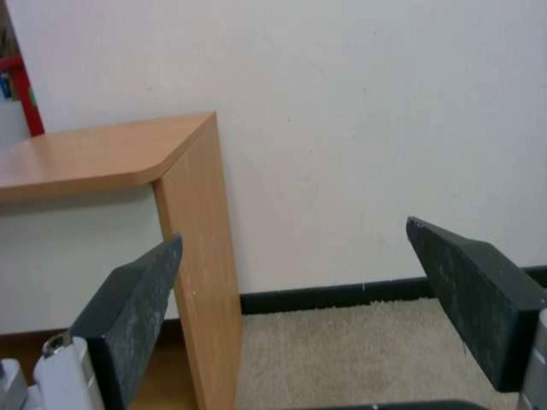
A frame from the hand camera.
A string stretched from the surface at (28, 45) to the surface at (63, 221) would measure 0.477 meters.
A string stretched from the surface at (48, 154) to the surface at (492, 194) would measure 1.014 meters.
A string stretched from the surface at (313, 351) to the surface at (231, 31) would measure 0.624 meters.
